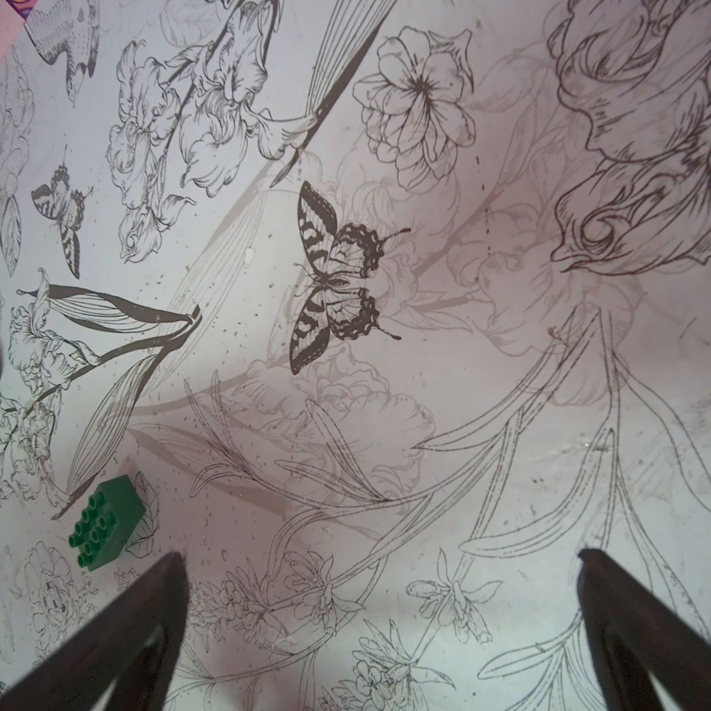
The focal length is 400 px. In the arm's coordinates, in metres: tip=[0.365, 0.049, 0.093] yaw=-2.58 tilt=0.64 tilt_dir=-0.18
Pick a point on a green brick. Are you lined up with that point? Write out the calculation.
Green brick: pixel (112, 514)
Spot straight below the gripper: (481, 468)
Gap right in the picture ≈ -0.251 m
Gap up in the picture ≈ -0.068 m
Picture right, in the arm's axes = (cos(yaw), sin(yaw)) = (cos(-2.58), sin(-2.58)) = (-0.846, -0.533)
Picture up, in the arm's axes = (-sin(yaw), cos(yaw)) = (0.533, -0.846)
Move = gap right × picture right + gap up × picture up = -0.251 × (-0.846, -0.533) + (-0.068) × (0.533, -0.846) = (0.176, 0.191) m
Goal = tip + move = (0.365, 0.049) + (0.176, 0.191) = (0.541, 0.240) m
Distance to move = √(0.176² + 0.191²) = 0.260 m
Lined up (within 0.02 m)? 0.260 ≥ 0.02, so no
